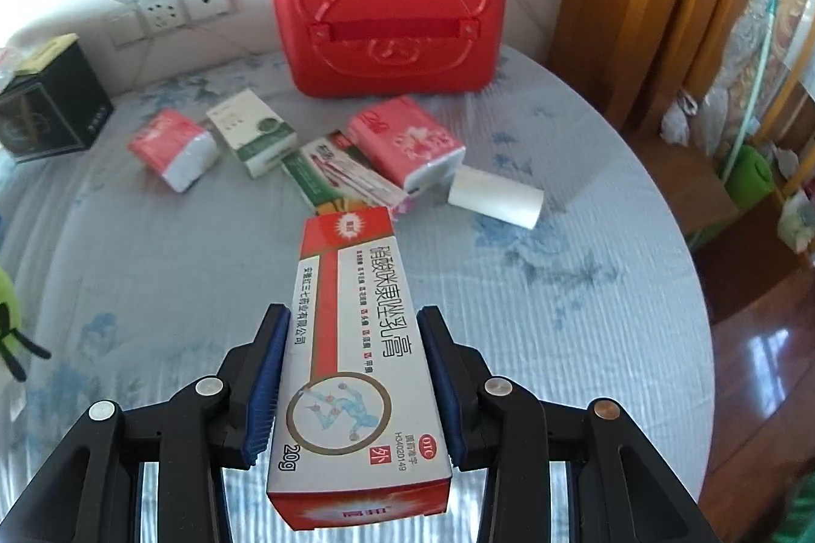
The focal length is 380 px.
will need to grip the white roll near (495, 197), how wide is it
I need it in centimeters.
4.4 cm
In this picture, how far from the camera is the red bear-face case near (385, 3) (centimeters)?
37.8 cm
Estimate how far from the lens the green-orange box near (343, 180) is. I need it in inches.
15.7 in
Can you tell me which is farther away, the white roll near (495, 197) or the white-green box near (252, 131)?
the white-green box
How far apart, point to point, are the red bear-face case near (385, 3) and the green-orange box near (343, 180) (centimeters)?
21.2 cm
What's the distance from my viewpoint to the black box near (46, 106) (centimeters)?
44.4 cm
